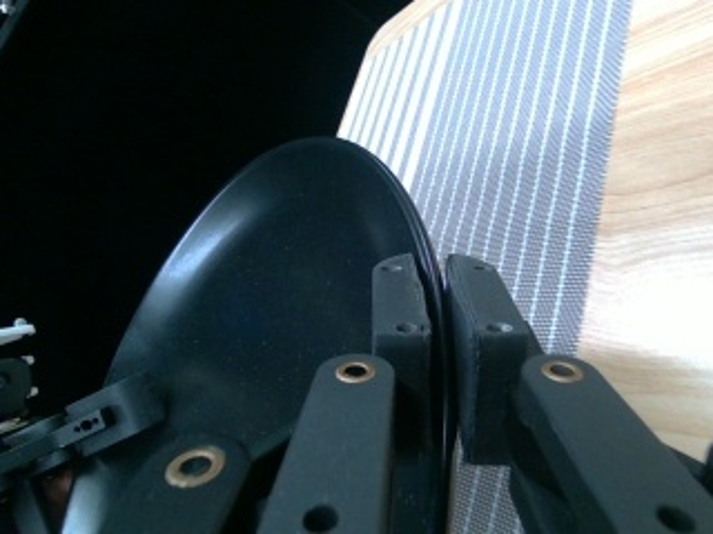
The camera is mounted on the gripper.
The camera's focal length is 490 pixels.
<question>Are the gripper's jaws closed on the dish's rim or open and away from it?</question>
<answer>The jaws are closed on the rim of the dish.</answer>
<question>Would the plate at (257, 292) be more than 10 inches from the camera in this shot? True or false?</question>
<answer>False</answer>
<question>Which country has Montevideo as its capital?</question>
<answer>Uruguay</answer>
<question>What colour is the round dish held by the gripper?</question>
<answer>Black</answer>
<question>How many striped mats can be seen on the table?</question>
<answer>One</answer>
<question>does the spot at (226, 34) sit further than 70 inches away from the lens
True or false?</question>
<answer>False</answer>
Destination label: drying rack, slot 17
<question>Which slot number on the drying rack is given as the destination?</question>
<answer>The destination is slot 17.</answer>
